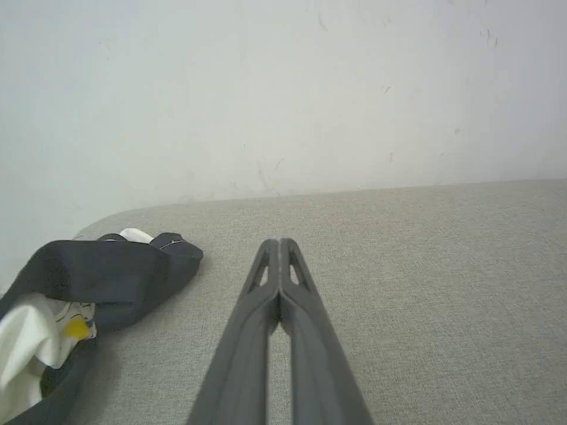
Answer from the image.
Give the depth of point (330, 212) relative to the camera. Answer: Its depth is about 40.6 cm.
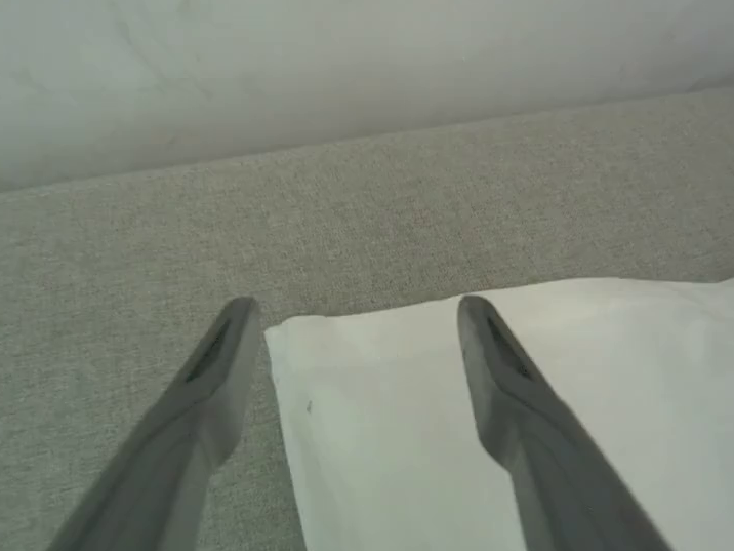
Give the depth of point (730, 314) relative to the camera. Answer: Its depth is about 21.2 cm.
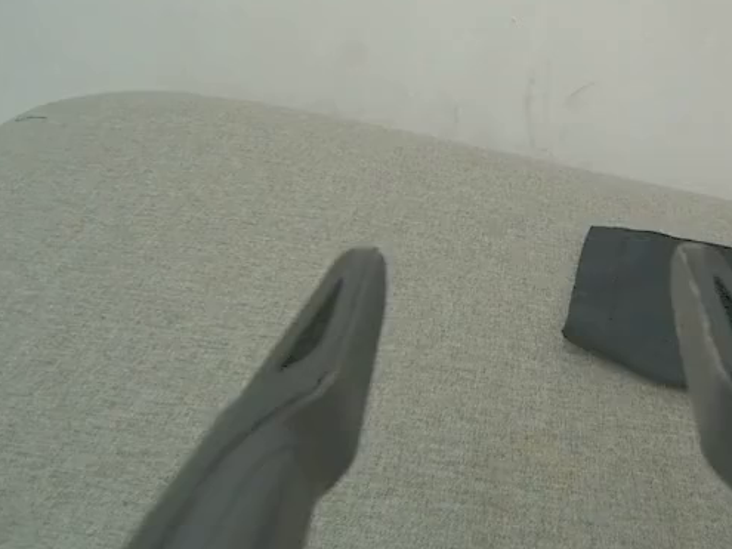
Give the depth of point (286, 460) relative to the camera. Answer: Its depth is about 8.1 cm.
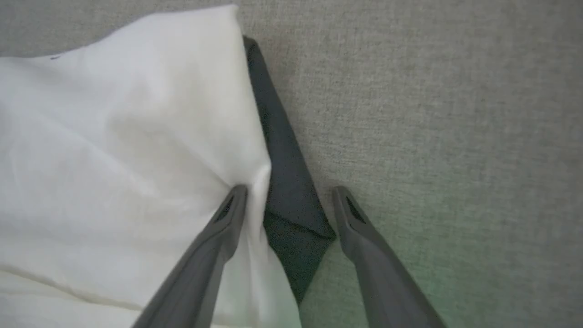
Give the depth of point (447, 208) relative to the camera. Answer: Its depth is about 8.5 cm.
